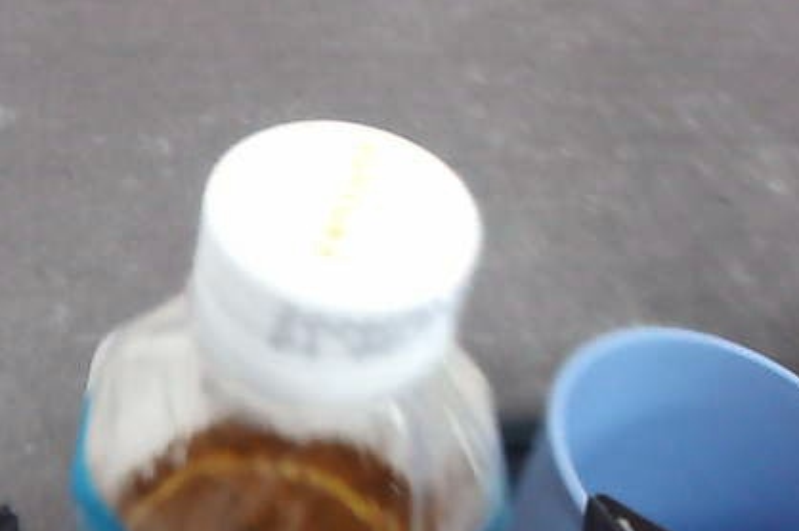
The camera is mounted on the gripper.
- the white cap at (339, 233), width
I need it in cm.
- roughly 3.3 cm
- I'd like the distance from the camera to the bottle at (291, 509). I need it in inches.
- Approximately 4.6 in.
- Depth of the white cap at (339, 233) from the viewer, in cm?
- Roughly 10.3 cm.
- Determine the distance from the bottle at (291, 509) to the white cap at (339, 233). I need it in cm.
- Roughly 3.8 cm.
